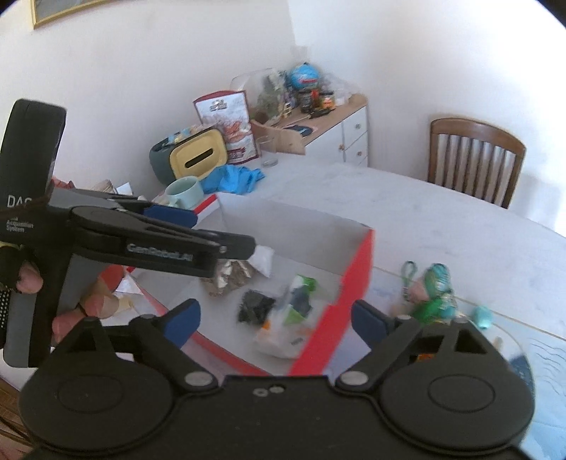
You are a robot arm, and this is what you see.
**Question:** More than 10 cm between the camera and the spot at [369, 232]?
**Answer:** yes

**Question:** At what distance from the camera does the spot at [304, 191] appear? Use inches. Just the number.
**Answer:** 23.4

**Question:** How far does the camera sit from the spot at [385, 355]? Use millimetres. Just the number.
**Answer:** 66

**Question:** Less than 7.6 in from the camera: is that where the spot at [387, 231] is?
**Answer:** no

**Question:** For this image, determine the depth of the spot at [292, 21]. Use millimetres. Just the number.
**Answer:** 964

